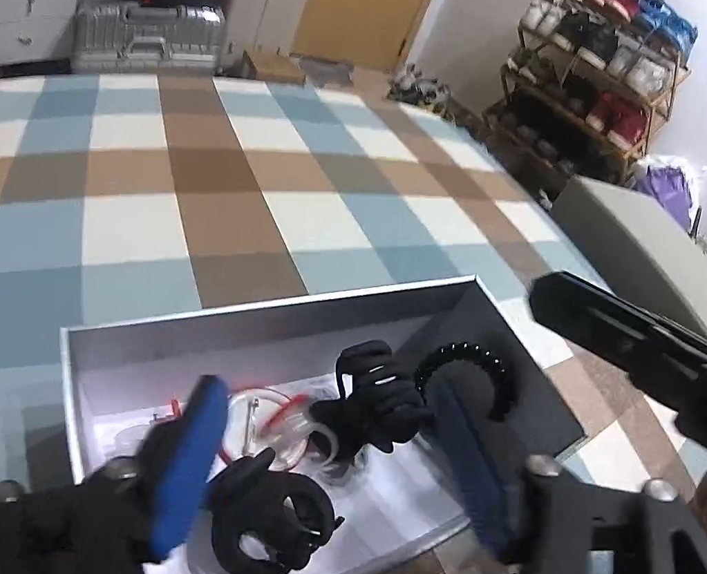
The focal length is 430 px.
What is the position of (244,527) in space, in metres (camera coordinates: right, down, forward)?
(-0.034, 0.077, 0.117)

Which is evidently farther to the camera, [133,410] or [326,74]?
[326,74]

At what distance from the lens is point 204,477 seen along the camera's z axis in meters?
0.083

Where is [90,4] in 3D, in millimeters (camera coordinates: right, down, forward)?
(-759, -831, 862)

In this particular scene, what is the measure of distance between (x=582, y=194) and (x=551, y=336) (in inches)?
10.29

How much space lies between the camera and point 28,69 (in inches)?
40.06

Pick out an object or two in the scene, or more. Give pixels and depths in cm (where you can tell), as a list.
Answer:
- black spiral hair tie (473, 372)
- checked tablecloth (54, 195): 22.5 cm
- grey box (261, 324): 15.4 cm

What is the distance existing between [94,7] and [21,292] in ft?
3.930

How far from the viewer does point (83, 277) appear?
0.644ft

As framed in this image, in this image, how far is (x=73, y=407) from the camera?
0.324 ft

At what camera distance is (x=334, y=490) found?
17.0 cm

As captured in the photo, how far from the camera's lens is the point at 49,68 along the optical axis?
105.7cm

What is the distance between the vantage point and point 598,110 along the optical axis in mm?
1198

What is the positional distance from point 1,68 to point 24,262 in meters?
1.501

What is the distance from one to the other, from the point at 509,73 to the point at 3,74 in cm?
191.4

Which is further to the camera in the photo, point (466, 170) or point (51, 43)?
point (51, 43)

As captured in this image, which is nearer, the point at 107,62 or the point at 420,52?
the point at 107,62

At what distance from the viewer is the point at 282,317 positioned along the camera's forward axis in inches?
6.17
